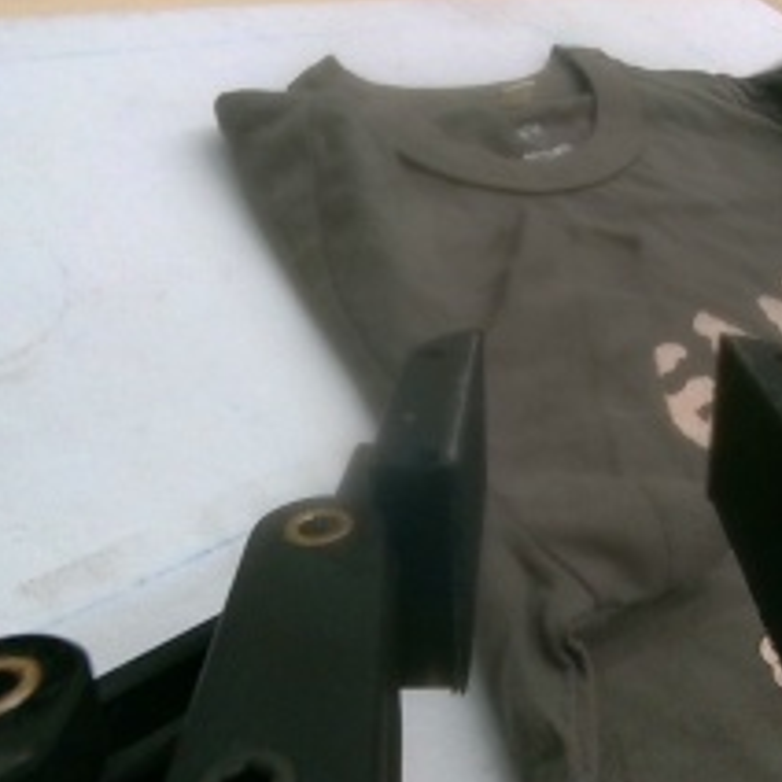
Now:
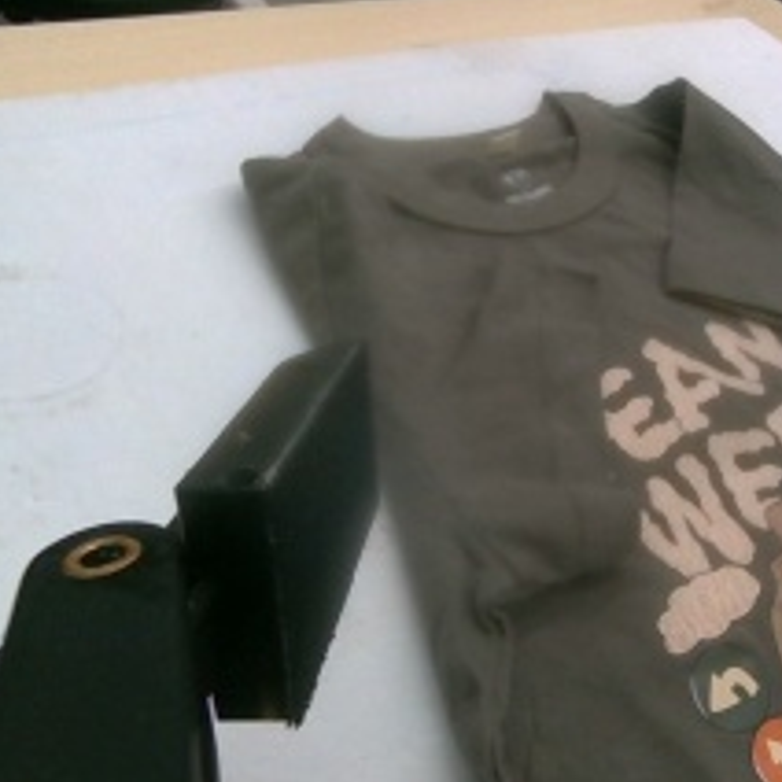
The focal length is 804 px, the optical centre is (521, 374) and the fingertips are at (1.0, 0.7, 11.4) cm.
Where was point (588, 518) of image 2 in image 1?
[672, 518]
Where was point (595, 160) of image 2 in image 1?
[616, 119]
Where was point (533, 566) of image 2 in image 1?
[611, 581]
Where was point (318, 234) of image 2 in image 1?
[314, 179]
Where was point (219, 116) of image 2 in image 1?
[184, 53]
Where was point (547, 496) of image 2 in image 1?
[617, 492]
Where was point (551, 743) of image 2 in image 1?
out of view
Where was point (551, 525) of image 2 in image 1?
[628, 529]
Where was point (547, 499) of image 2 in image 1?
[618, 497]
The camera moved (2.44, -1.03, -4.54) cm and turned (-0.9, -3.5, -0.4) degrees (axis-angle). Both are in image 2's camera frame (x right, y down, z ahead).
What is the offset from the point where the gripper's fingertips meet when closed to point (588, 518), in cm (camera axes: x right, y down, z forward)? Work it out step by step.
In image 1: (672, 518)
Lens distortion: small
With the camera's turn undone = (672, 518) rotated by (0.9, 3.5, 0.4) degrees = (722, 508)
Shift in x = 722 - 588 = 134 px
Pixels from centre = 722 - 521 = 201 px
Depth = (focal length * move right - pixels from centre * move ahead) / shift = (804 * 2.44 - 201 * (-4.54)) / 134 = (1961.76 - (-912.54)) / 134 = 2874.3 / 134 = 21.5 cm
Right of the camera = (x - centre x) * depth / focal length = (588 - 521) * 21.5 / 804 = 1.8 cm
Down from the camera = (y - centre y) * depth / focal length = (518 - 374) * 21.5 / 804 = 3.9 cm
Offset = (right, down, depth) - fingertips = (1.8, 3.9, 21.5) - (1.0, 0.7, 11.4) = (0.8, 3.2, 10.1) cm
Between the fingers? no
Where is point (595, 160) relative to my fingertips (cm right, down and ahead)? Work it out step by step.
In image 1: (616, 119)
Lens distortion: small
With the camera's turn undone = (616, 119) rotated by (0.9, 3.5, 0.4) degrees = (669, 103)
Shift in x = 669 - 595 = 74 px
Pixels from centre = 669 - 521 = 148 px
Depth = (focal length * move right - pixels from centre * move ahead) / shift = (804 * 2.44 - 148 * (-4.54)) / 74 = (1961.76 - (-671.92)) / 74 = 2633.68 / 74 = 35.6 cm
Right of the camera = (x - centre x) * depth / focal length = (595 - 521) * 35.6 / 804 = 3.3 cm
Down from the camera = (y - centre y) * depth / focal length = (160 - 374) * 35.6 / 804 = -9.5 cm
Offset = (right, down, depth) - fingertips = (3.3, -9.5, 35.6) - (1.0, 0.7, 11.4) = (2.3, -10.2, 24.2) cm
Between the fingers? no
